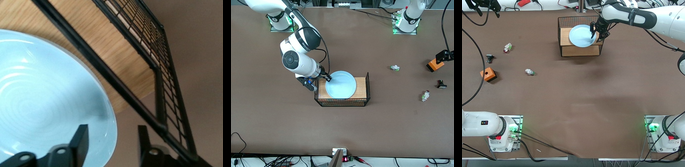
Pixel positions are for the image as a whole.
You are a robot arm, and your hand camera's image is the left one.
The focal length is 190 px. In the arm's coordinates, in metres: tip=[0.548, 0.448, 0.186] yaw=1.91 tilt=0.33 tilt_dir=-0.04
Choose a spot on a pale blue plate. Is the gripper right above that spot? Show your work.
Pale blue plate: at (25, 101)
Spot straight below the gripper: (117, 122)
Offset right in the image: about -0.093 m
Offset up in the image: about 0.012 m
Image right, in the arm's axes = (cos(yaw), sin(yaw)) = (cos(1.91), sin(1.91)) = (-0.333, 0.943)
Image up, in the arm's axes = (-sin(yaw), cos(yaw)) = (-0.943, -0.333)
Move = offset right * image right + offset up * image up = -0.093 * (-0.333, 0.943) + 0.012 * (-0.943, -0.333) = (0.020, -0.092) m
Target = tip + move = (0.548, 0.448) + (0.020, -0.092) = (0.568, 0.356) m
Length of the move = sqrt(0.020^2 + (-0.092)^2) = 0.094 m
Lined up (within 0.02 m)? 0.094 >= 0.02, so no
